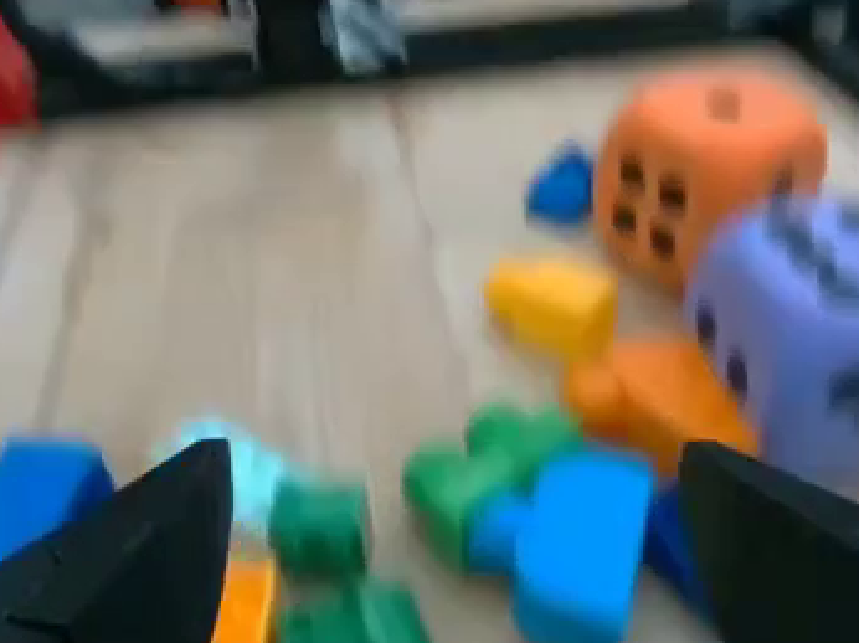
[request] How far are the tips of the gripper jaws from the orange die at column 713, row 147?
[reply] Approx. 0.290 meters.
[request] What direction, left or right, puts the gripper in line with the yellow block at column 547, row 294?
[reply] Right.
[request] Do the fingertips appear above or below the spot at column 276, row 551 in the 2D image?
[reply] Above.
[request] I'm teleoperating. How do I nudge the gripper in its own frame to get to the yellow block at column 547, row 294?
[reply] Right by 0.061 meters; down by 0.051 meters; forward by 0.241 meters.
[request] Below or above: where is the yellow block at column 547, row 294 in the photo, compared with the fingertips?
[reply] Above.
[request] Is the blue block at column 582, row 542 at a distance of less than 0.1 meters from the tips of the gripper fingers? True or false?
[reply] False.
